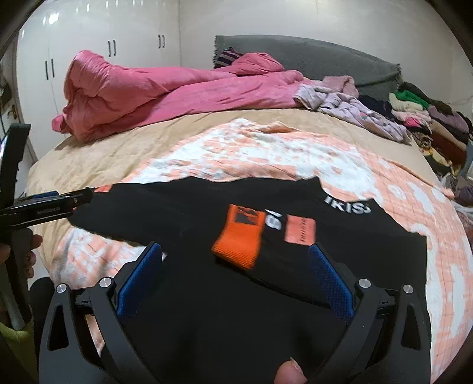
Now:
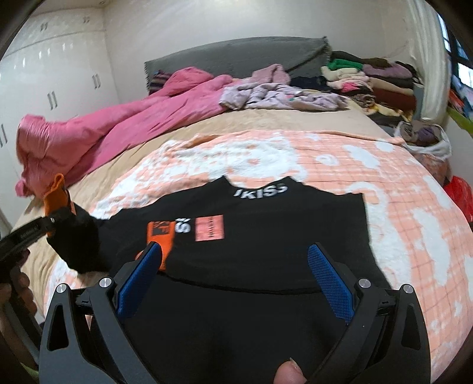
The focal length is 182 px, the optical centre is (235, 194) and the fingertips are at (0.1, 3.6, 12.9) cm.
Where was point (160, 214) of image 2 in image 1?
[238, 196]
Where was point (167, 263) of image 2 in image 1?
[255, 260]
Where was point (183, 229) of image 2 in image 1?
[274, 225]
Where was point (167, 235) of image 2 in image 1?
[254, 226]
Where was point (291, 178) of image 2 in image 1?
[375, 202]
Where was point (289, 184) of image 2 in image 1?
[372, 207]
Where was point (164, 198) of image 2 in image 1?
[246, 180]
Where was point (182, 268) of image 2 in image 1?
[270, 270]
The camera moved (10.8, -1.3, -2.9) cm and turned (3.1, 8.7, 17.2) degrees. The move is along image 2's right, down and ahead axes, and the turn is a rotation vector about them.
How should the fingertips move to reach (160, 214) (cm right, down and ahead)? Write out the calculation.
In image 1: (238, 196)
Lens distortion: too large to triangulate
Estimated depth ≈ 30.5 cm
Right of the camera ≈ -13.5 cm
Down from the camera ≈ 3.5 cm
From the fingertips = (right, down, depth) - fingertips = (-13.5, 3.5, 30.5) - (0.1, 3.6, 12.9) = (-13.6, -0.1, 17.6) cm
Between the fingers? no
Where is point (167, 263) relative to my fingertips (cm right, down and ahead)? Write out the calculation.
In image 1: (255, 260)
Lens distortion: too large to triangulate
Estimated depth ≈ 21.8 cm
Right of the camera ≈ -9.2 cm
Down from the camera ≈ 9.2 cm
From the fingertips = (right, down, depth) - fingertips = (-9.2, 9.2, 21.8) - (0.1, 3.6, 12.9) = (-9.3, 5.6, 8.9) cm
Between the fingers? no
